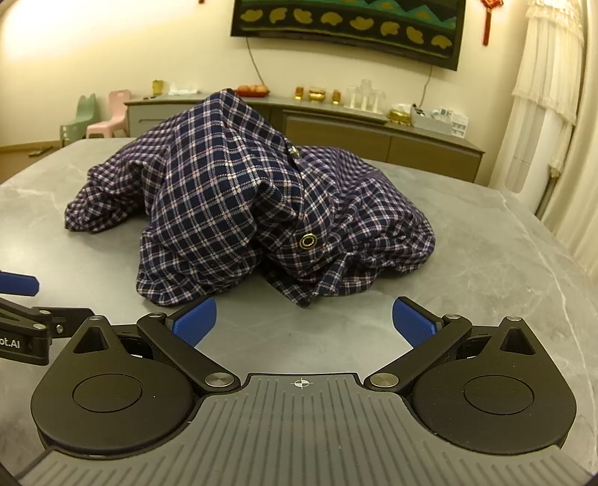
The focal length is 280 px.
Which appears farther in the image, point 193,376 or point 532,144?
point 532,144

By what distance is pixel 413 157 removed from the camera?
4.706 feet

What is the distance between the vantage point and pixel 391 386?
6.0cm

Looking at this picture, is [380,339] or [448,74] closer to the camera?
[380,339]

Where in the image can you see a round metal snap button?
(308, 241)

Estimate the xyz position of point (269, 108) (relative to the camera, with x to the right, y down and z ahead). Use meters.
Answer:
(-0.200, -0.774, 1.451)

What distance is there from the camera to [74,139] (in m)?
1.547

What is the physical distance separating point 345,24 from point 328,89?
0.448 meters

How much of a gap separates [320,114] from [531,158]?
1.279 metres

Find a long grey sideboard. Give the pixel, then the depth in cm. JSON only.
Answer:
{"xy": [374, 131], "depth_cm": 138.7}

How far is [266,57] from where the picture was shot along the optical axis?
1.474 m

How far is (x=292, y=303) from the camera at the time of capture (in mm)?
251

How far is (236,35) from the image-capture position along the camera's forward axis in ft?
4.399

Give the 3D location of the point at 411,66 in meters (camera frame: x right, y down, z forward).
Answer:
(0.657, -1.109, 1.405)

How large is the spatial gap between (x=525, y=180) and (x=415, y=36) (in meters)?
1.073

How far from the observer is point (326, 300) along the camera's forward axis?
259mm

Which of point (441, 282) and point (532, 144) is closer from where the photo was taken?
point (441, 282)

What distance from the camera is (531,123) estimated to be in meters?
1.138

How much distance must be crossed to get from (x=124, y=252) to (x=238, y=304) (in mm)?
155
